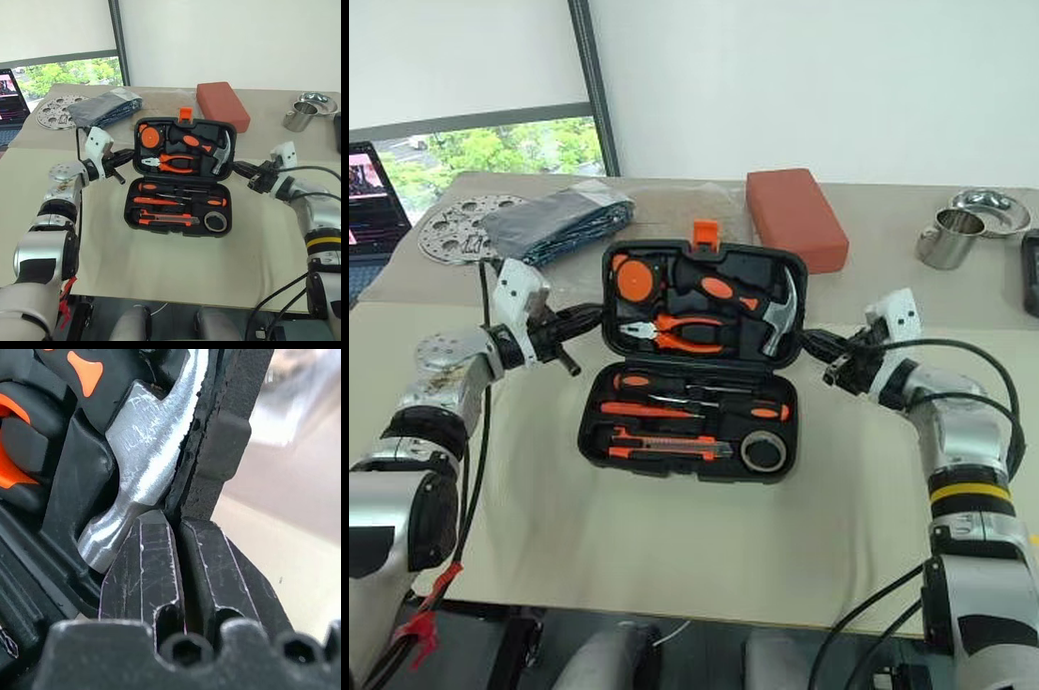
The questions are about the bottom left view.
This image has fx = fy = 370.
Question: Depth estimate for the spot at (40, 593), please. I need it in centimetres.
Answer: 13.1cm

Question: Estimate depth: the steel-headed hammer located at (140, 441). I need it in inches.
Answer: 4.2in

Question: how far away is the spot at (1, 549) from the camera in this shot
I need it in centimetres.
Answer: 15.0cm

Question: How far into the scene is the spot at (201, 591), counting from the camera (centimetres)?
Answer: 7.0cm

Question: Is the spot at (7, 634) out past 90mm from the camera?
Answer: Yes

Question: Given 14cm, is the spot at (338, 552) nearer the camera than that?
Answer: No

